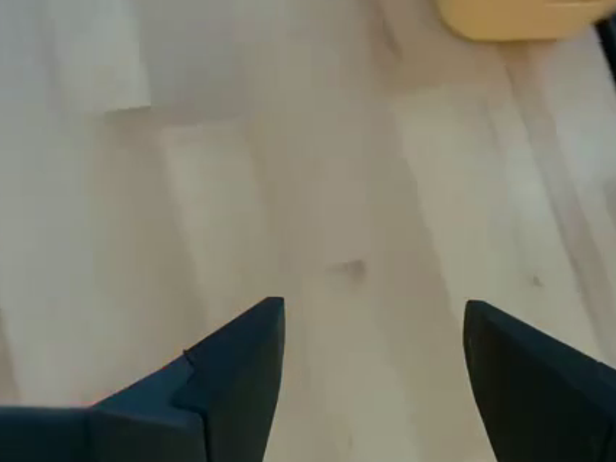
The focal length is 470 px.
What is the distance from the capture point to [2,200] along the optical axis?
9.68 inches

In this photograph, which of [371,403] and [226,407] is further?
[371,403]

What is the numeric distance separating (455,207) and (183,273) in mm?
173

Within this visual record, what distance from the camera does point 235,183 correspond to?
273 mm

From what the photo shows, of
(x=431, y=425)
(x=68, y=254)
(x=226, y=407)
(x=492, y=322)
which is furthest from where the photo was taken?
(x=431, y=425)

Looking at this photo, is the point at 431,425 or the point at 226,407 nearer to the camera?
the point at 226,407

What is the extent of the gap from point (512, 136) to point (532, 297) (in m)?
0.112

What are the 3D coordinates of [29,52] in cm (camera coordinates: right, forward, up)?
(-15.2, 26.3, 9.8)

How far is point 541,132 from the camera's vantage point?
0.328 metres

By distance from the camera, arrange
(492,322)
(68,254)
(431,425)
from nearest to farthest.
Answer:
(492,322) < (68,254) < (431,425)

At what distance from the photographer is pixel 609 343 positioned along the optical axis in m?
0.307

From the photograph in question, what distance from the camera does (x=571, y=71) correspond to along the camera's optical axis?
346 mm

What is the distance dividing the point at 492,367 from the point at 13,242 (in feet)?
0.795

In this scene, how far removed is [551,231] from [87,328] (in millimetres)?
292

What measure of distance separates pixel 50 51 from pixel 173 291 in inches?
5.92

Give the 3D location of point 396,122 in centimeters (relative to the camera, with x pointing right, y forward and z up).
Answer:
(5.8, 30.4, 7.1)

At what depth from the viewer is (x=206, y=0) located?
291 mm

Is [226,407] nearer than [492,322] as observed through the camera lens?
Yes

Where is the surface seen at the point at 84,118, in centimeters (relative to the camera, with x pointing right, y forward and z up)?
(-12.2, 26.3, 6.2)

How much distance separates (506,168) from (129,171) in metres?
0.240

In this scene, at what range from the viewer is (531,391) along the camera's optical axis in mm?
73

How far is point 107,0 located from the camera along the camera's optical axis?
27.8 centimetres

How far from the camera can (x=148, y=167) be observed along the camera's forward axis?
0.265 metres
